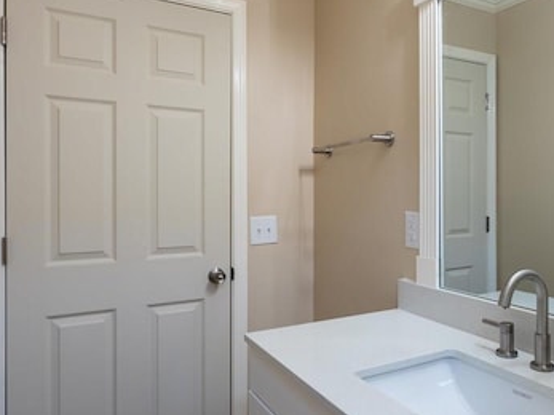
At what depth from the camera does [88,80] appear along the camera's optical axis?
1.78m

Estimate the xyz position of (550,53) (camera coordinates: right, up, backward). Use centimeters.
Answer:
(71, 40, -106)

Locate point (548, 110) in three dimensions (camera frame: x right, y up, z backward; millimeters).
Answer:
(711, 255, -1068)

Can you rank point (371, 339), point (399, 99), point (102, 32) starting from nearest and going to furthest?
point (371, 339)
point (399, 99)
point (102, 32)

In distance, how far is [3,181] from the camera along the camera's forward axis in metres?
1.71

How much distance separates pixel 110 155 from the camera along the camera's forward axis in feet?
5.96

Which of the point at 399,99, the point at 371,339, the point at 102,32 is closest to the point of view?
the point at 371,339

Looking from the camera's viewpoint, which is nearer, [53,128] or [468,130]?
[468,130]

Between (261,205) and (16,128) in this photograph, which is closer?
(16,128)

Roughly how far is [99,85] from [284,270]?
104 cm

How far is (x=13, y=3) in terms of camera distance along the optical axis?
171cm

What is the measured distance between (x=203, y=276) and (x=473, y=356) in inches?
47.1

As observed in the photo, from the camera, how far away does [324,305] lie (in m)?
2.01

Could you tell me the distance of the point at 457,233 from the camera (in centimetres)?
131

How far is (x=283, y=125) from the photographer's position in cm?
208

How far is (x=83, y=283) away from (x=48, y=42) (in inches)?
34.0

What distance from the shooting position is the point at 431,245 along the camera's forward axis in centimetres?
136

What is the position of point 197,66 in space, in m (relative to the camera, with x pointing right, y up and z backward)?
(-0.31, 0.58, -1.92)

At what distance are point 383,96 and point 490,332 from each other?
895 millimetres

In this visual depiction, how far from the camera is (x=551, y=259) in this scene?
41.0 inches

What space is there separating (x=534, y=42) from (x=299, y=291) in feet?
4.70

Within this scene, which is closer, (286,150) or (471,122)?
(471,122)

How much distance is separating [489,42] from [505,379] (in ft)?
3.02
